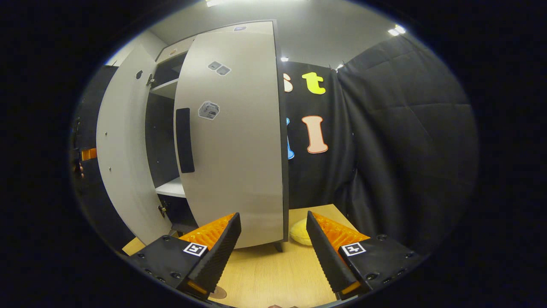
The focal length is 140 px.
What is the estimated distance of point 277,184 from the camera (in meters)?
0.316

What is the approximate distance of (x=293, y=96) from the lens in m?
0.918

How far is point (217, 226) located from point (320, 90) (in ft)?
4.063

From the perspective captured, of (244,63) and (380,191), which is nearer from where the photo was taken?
(244,63)

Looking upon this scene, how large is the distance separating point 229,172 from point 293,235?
459 millimetres

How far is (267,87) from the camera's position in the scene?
0.263 metres

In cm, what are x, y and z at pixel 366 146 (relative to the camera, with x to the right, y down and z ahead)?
(62.9, -8.4, 77.5)

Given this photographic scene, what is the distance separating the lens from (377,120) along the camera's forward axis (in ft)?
2.077

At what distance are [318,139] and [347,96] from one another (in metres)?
0.554

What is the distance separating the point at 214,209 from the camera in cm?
28.3

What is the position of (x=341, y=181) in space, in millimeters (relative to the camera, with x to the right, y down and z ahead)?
(500, 205, 911)

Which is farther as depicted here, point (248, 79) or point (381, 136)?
point (381, 136)

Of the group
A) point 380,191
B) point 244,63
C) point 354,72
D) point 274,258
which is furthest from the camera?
point 354,72

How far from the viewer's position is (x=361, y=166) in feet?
2.719

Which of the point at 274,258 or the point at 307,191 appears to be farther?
the point at 307,191

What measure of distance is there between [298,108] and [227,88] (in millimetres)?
765

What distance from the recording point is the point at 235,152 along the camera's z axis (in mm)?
276

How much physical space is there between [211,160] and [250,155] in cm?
8.5

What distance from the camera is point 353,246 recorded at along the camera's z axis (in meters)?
0.060

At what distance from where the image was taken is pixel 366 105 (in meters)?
0.716

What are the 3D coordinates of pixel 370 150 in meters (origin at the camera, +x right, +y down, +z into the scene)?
(0.632, -0.049, 0.731)

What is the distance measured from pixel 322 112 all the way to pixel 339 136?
247 mm

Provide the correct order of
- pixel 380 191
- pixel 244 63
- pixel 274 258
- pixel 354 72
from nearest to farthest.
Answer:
1. pixel 244 63
2. pixel 274 258
3. pixel 380 191
4. pixel 354 72
